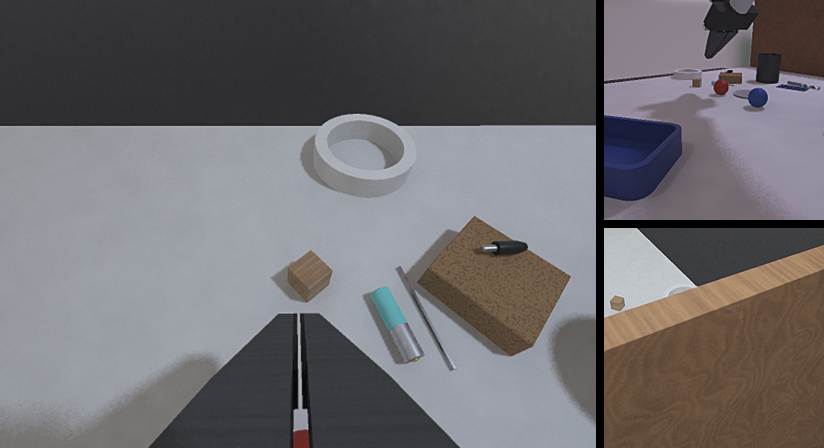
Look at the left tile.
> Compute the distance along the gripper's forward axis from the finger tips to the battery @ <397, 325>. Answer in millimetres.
79 millimetres
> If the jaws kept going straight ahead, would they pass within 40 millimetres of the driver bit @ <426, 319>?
no
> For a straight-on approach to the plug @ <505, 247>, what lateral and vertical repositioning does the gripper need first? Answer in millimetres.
right by 150 millimetres, up by 13 millimetres
